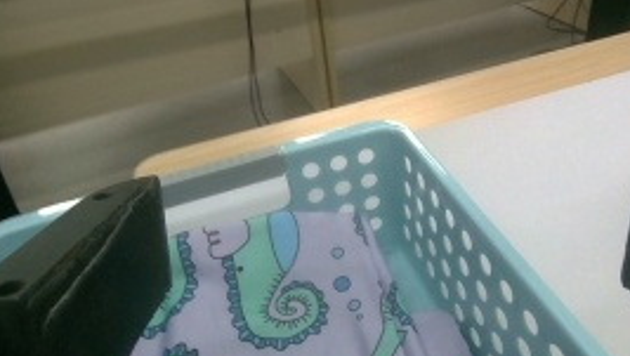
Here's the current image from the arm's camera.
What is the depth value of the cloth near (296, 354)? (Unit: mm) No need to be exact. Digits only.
224
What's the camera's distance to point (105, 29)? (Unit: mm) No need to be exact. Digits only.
1265
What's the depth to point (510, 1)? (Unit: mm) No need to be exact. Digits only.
1636
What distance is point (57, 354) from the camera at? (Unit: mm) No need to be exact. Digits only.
63
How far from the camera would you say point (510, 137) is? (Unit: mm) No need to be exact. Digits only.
382
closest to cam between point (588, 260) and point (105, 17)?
point (588, 260)
